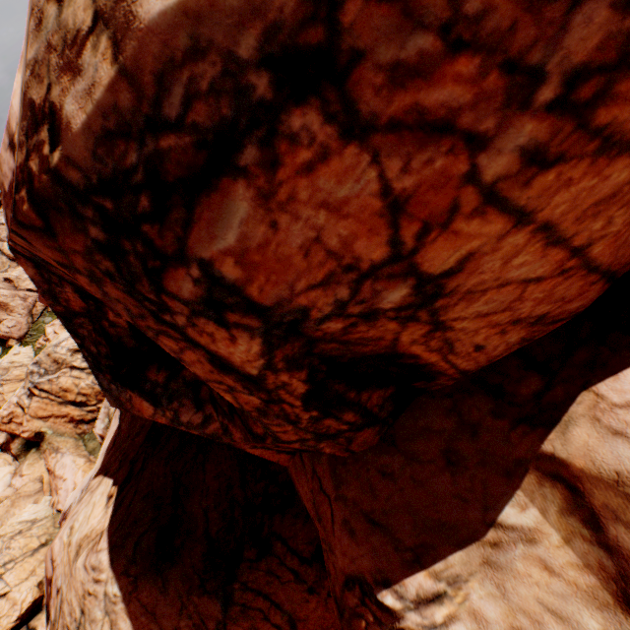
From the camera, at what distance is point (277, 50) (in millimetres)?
2211

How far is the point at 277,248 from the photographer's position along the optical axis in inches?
115

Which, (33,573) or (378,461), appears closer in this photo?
(378,461)

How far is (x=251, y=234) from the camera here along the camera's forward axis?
2885mm

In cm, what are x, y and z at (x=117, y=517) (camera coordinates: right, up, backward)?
(-649, -665, -1035)

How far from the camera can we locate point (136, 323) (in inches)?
158

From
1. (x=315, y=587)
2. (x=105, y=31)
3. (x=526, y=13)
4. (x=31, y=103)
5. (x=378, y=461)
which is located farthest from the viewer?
(x=315, y=587)

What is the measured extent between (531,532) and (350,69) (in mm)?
5029

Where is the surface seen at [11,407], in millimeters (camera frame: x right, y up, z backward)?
(-30263, -9172, -31391)

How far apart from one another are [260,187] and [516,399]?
394 centimetres

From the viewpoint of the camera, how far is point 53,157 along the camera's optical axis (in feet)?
9.56

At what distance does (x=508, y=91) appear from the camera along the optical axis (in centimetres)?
223

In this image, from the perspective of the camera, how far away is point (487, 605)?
3725 millimetres

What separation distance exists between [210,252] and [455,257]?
2.28 metres

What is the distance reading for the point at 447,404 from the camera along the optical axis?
4.61 meters

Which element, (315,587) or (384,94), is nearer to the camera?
(384,94)

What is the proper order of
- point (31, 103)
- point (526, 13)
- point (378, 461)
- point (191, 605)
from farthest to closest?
point (191, 605) → point (378, 461) → point (31, 103) → point (526, 13)

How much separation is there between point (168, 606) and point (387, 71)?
12445mm

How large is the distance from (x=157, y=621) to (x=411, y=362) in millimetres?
10563

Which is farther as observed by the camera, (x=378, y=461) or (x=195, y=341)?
(x=378, y=461)

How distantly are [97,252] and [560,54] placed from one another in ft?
14.0

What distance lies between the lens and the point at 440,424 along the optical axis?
4598 millimetres

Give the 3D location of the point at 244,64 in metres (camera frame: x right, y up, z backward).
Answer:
(-0.50, 1.80, -2.26)
